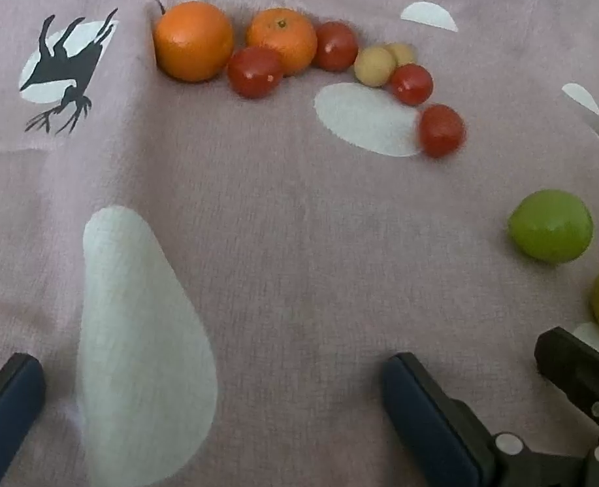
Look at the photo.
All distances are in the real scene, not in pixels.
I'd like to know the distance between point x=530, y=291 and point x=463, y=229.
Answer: 4.2 cm
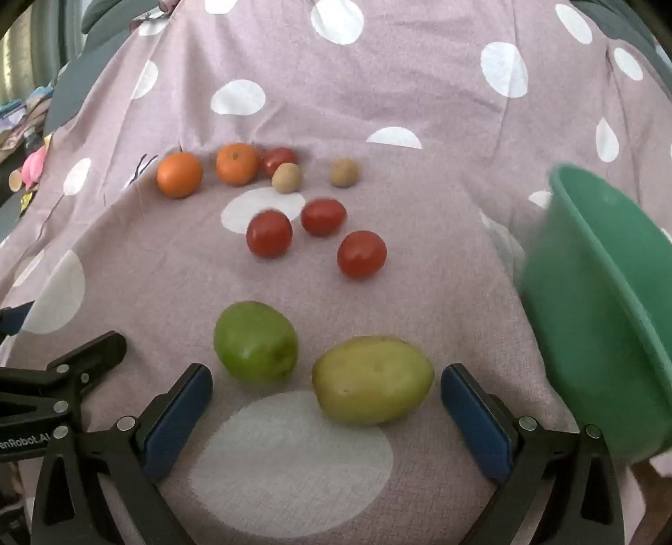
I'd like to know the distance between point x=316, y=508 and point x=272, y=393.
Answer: 5.4 cm
